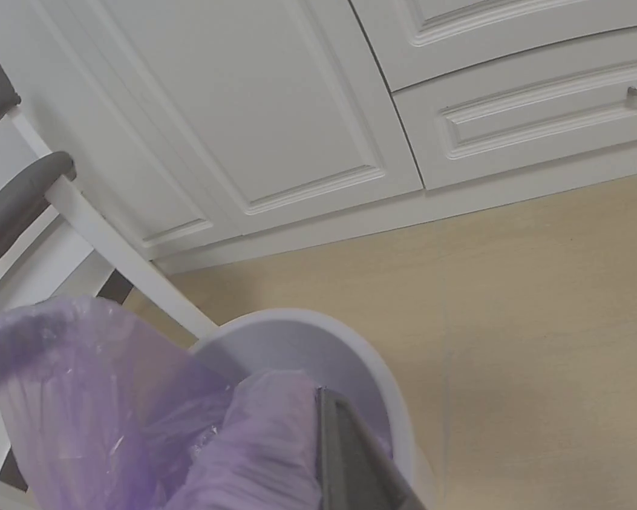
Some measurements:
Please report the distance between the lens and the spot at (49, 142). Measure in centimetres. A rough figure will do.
58cm.
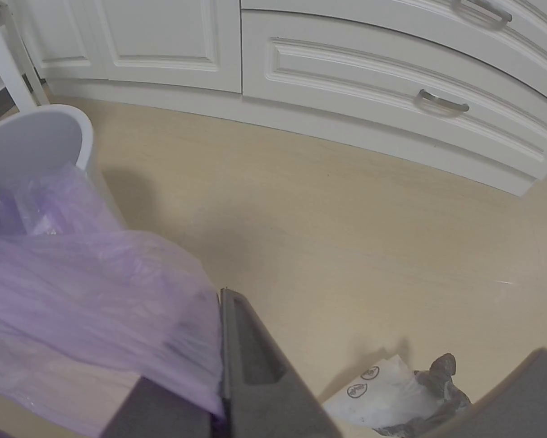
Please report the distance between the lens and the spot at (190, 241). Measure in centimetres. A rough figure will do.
36cm.
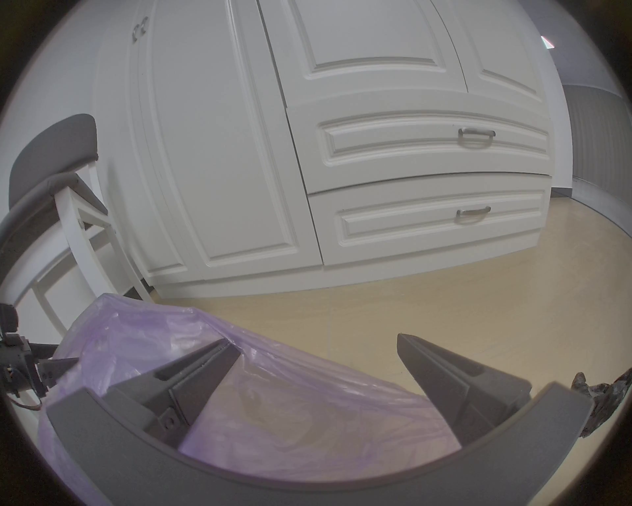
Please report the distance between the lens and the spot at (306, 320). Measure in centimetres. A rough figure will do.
40cm.
